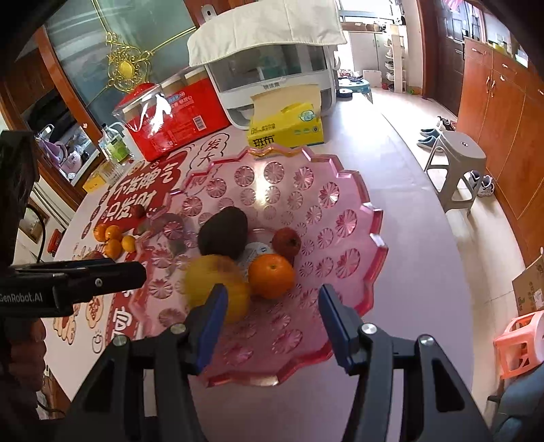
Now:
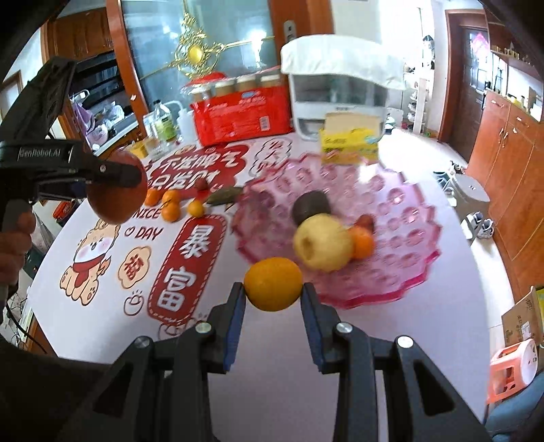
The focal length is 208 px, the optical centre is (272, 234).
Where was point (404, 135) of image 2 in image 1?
[385, 95]
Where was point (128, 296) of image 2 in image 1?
[93, 336]
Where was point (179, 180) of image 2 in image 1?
[125, 207]
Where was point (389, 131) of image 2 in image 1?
[347, 96]
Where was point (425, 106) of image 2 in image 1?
[403, 63]
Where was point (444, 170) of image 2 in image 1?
[432, 127]
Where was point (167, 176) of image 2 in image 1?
[118, 203]
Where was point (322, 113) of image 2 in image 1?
[250, 97]
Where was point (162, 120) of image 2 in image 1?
[112, 142]
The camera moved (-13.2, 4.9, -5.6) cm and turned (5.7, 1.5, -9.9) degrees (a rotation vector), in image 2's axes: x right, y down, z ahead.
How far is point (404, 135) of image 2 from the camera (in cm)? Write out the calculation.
Match in image 1: (385, 95)
Lens distortion: too large to triangulate
Depth by eye ≈ 213.2 cm
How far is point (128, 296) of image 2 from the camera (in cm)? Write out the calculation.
Match in image 1: (93, 336)
Lens distortion: too large to triangulate
Depth by eye ≈ 27.4 cm
